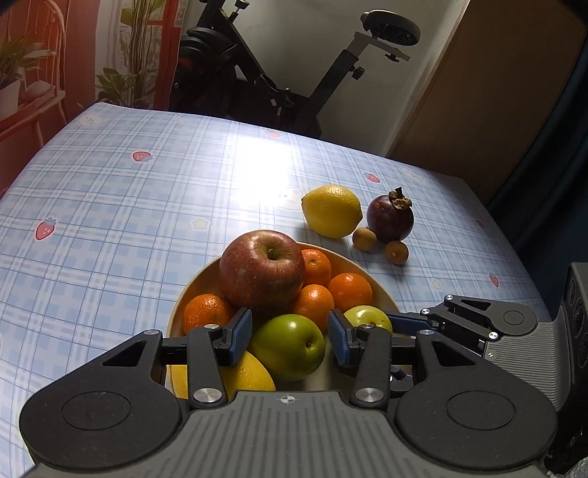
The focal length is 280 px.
depth check: moving the red apple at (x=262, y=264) to the lemon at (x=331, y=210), does it go closer to the camera or farther from it? farther
Is the red apple narrow enough to fit in a gripper that opens to 3 cm? nope
Is the 4 cm finger gap too small to fit the lemon? yep
